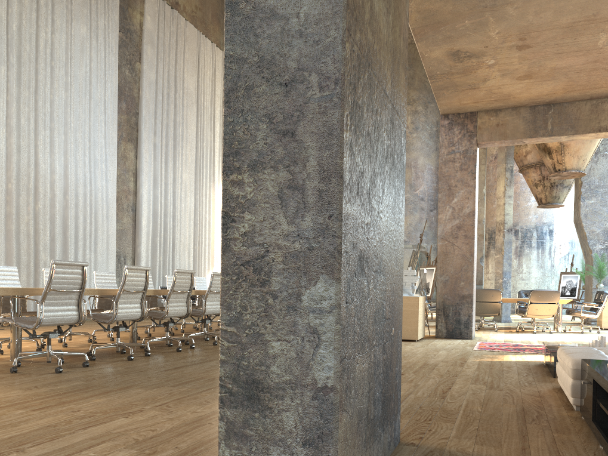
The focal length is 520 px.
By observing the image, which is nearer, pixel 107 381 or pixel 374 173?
pixel 374 173

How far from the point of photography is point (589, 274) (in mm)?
14269

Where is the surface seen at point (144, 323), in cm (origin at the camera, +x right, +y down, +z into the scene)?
(-354, 211, 1147)

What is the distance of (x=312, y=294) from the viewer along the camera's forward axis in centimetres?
171

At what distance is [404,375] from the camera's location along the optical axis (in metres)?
4.82

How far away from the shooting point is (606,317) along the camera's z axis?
39.0 ft

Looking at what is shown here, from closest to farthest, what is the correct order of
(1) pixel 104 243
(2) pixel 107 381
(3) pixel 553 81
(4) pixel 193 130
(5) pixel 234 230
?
1. (5) pixel 234 230
2. (2) pixel 107 381
3. (3) pixel 553 81
4. (1) pixel 104 243
5. (4) pixel 193 130

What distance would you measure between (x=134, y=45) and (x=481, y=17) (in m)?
10.6

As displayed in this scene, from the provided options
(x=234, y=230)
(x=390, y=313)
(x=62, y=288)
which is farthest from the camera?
(x=62, y=288)

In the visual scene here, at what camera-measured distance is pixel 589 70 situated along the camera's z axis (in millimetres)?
7517

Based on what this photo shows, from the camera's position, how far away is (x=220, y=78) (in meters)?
18.1

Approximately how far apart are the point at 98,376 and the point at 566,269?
16266 millimetres

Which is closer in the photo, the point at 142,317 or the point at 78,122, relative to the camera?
the point at 142,317

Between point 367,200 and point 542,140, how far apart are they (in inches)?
311

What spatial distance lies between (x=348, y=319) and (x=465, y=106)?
7952mm

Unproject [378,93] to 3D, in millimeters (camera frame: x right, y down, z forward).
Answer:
(303, -539, 2221)

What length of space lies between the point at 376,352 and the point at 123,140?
12.8 meters

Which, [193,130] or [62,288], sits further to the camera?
[193,130]

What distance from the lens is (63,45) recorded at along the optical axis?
11.8 meters

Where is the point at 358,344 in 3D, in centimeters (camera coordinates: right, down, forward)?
(20, 42, 188)

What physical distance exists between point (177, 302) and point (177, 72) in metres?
10.8

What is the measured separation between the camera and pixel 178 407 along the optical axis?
331cm

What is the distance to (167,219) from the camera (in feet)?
48.8
